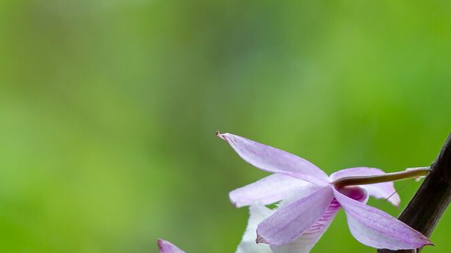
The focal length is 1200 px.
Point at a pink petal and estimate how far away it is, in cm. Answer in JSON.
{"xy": [275, 159], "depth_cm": 24.6}
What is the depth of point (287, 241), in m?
0.242
